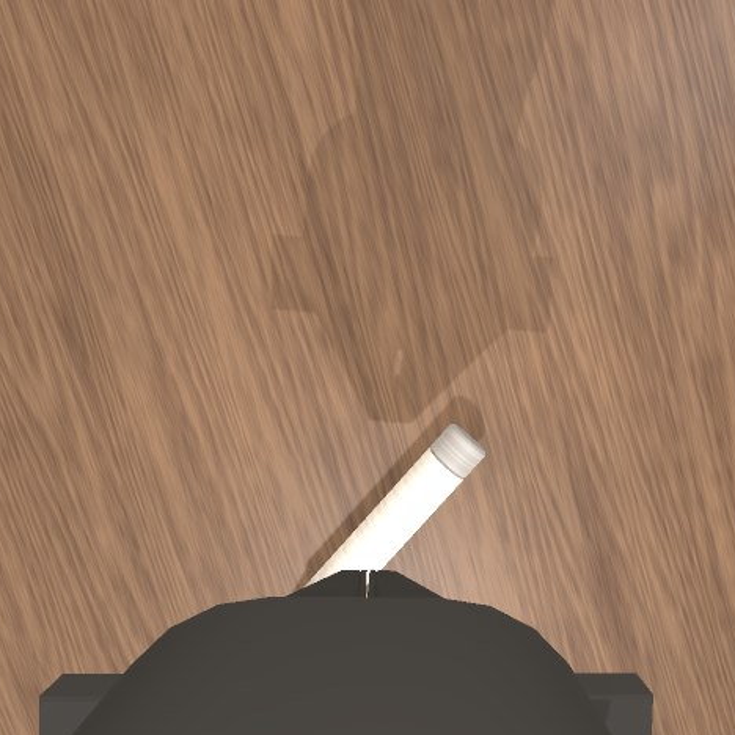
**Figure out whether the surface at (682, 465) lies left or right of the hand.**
For the surface at (682, 465), it's right.

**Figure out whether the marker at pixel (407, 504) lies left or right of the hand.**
For the marker at pixel (407, 504), it's right.

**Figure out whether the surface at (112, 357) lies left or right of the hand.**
For the surface at (112, 357), it's left.

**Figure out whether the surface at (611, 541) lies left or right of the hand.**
For the surface at (611, 541), it's right.

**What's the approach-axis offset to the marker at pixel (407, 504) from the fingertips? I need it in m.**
Roughly 0.034 meters ahead of the tips.

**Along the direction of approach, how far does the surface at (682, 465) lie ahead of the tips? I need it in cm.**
4.3 centimeters along the approach axis.

